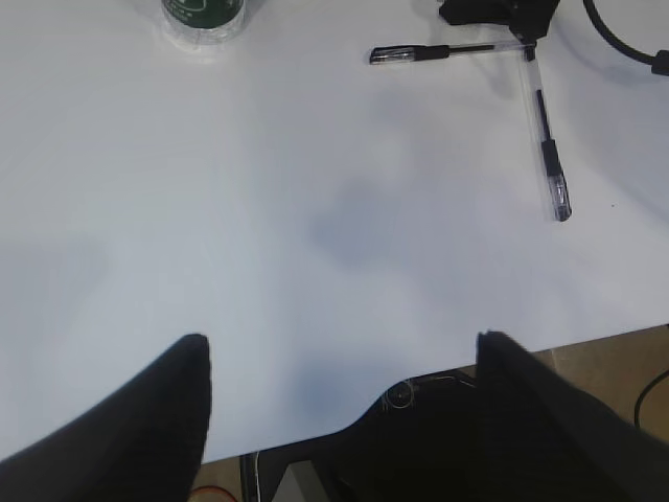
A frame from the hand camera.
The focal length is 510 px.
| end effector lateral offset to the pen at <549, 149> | right by 17.3 cm |
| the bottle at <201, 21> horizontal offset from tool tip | left by 9.5 cm |
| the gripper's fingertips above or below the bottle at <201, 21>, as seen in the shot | below |
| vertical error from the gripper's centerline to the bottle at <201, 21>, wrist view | up by 8.1 cm |
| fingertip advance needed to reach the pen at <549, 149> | 32.4 cm |
